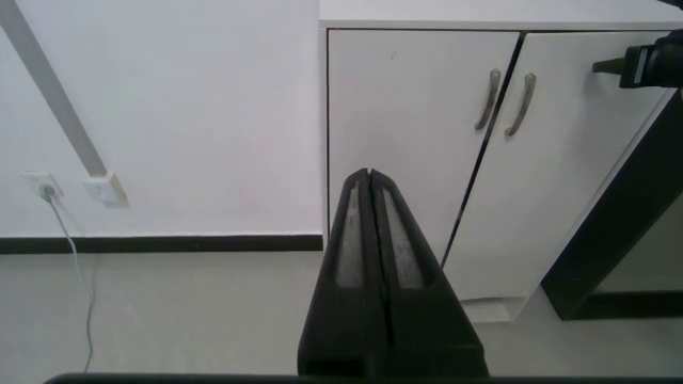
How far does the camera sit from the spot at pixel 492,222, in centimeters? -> 70.0 centimeters
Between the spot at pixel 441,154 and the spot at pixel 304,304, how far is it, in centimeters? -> 65.1 centimeters
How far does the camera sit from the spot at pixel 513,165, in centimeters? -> 60.1 centimeters
